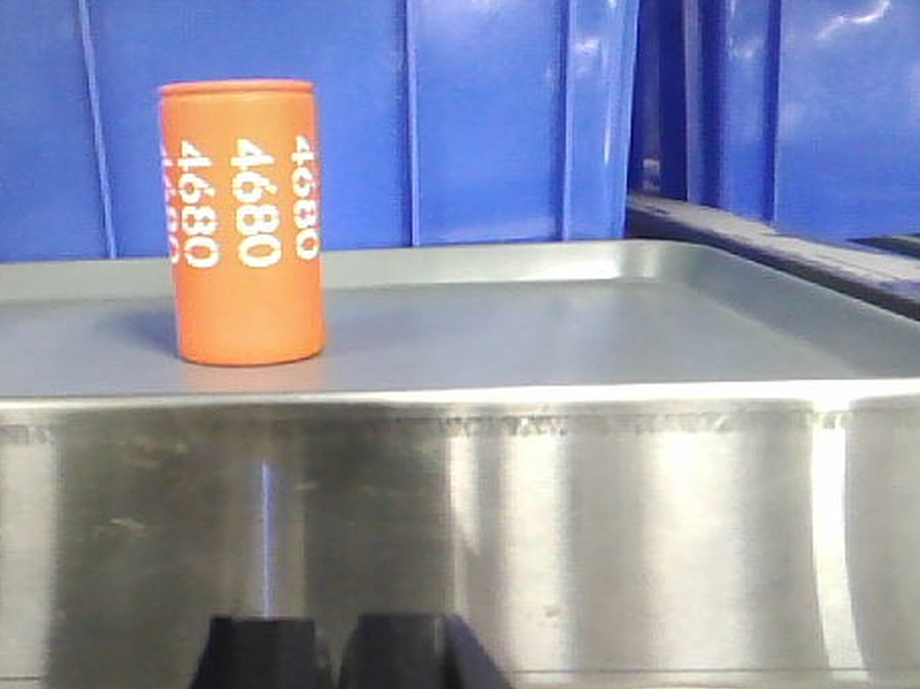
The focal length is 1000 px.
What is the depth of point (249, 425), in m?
0.193
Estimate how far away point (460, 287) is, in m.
0.428
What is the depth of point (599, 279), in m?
0.431
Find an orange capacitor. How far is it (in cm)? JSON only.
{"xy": [241, 166], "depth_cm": 27.8}
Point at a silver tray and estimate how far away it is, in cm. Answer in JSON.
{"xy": [678, 469], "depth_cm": 19.4}
